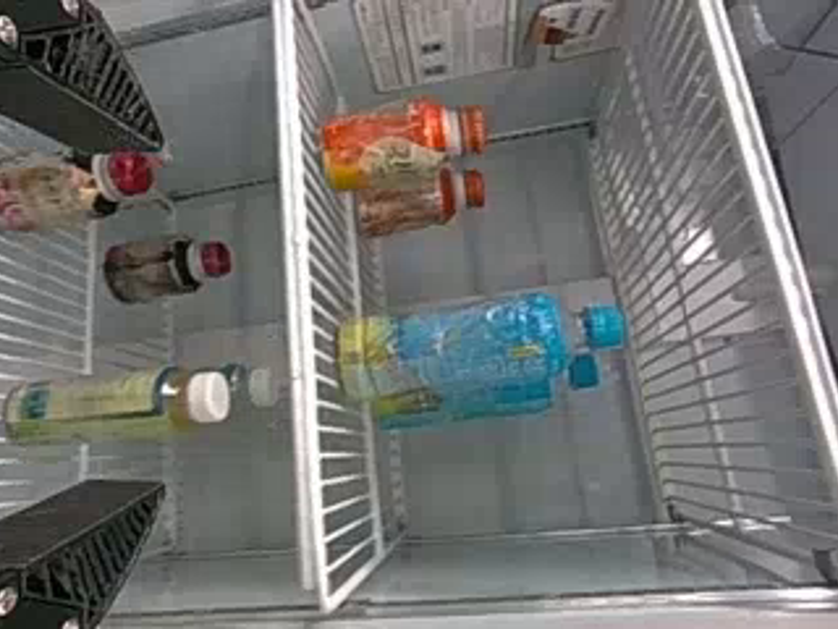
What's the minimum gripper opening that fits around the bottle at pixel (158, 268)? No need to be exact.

0.06 m

